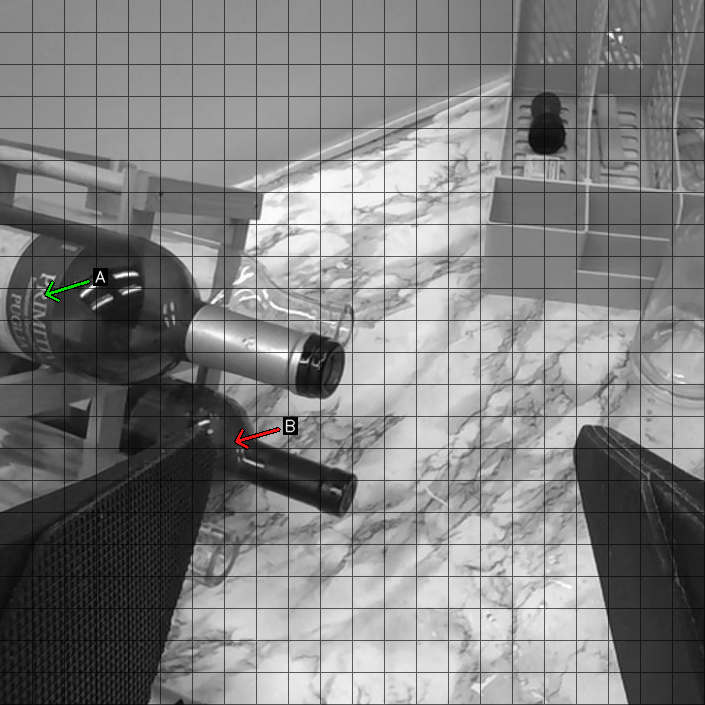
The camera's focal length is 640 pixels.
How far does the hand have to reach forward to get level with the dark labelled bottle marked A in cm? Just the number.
12.3
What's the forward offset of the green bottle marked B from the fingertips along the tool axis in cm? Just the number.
14.7
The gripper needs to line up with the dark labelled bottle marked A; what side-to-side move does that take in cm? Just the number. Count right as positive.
-16.0
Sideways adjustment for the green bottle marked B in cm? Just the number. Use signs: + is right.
-11.4
